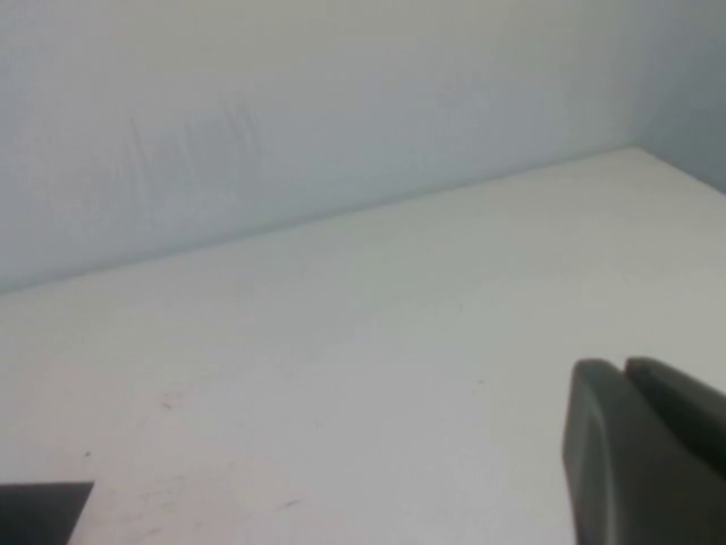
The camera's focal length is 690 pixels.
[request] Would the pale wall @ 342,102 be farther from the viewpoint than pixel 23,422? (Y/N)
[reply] Y.
